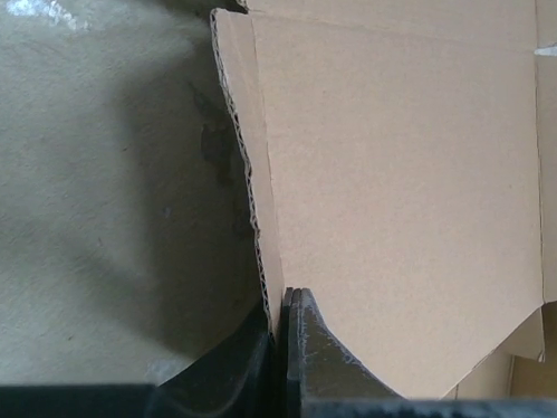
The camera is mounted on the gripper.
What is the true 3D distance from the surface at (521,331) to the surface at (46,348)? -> roughly 0.346 metres
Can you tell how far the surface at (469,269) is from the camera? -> roughly 0.264 metres
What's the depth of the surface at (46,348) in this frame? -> roughly 0.156 metres
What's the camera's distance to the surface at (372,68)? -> roughly 0.203 metres
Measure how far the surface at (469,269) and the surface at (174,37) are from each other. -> roughly 0.197 metres
